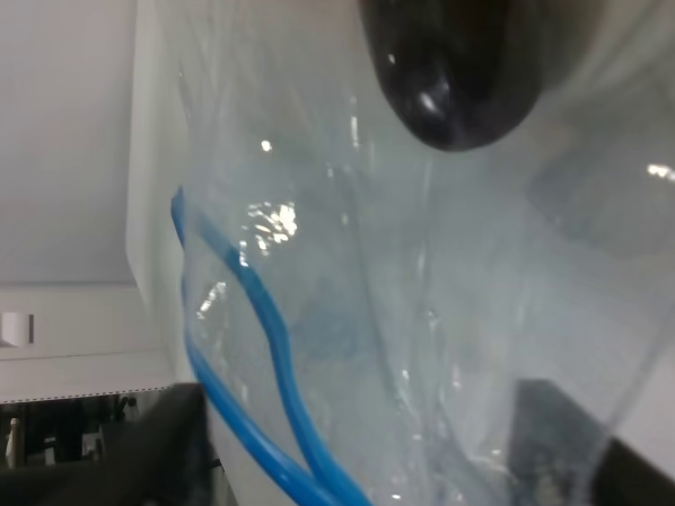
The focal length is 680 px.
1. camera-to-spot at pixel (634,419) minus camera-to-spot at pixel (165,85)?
-47.3 cm.
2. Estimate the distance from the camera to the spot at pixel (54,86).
80.0 cm.
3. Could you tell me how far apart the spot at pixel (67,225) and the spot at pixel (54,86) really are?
17.9 cm.
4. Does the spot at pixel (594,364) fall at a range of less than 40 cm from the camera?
Yes.
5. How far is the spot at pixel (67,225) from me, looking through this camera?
87.9 cm.
